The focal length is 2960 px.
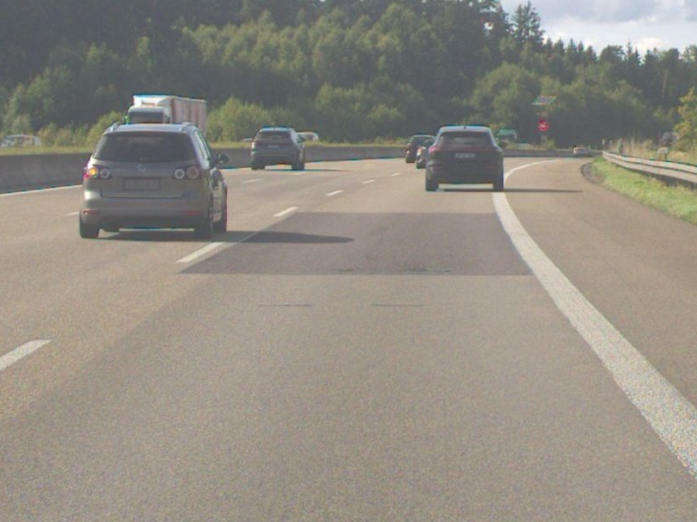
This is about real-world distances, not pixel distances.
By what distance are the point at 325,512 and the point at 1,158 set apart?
194 feet

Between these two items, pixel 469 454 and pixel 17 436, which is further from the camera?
pixel 17 436

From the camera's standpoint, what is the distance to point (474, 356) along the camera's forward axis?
19.6m

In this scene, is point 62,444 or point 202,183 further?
point 202,183

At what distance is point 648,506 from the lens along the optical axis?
1203 cm

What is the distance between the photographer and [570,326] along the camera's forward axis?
2246 centimetres

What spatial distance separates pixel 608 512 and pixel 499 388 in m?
5.47

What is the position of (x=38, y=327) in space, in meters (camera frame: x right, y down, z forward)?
(-2.29, 0.49, 21.97)

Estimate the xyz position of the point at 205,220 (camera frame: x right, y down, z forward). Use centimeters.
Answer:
(-179, -50, 3719)

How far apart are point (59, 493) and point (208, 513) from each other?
39.3 inches

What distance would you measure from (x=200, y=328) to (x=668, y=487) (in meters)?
9.75

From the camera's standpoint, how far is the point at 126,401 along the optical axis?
1642 centimetres

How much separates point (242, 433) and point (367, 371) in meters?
3.76

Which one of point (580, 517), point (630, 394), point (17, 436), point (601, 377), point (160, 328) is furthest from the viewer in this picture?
point (160, 328)

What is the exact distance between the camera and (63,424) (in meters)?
15.1

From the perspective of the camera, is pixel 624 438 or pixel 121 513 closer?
pixel 121 513

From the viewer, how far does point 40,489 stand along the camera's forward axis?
1244 cm

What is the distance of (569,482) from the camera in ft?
42.0

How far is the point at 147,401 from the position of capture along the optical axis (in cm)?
1648

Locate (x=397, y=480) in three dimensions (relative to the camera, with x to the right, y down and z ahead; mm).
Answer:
(212, 947, 12869)

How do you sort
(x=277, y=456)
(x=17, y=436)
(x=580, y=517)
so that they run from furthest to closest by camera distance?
1. (x=17, y=436)
2. (x=277, y=456)
3. (x=580, y=517)

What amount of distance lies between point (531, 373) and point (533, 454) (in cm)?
463

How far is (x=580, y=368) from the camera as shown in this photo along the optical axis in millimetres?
18790
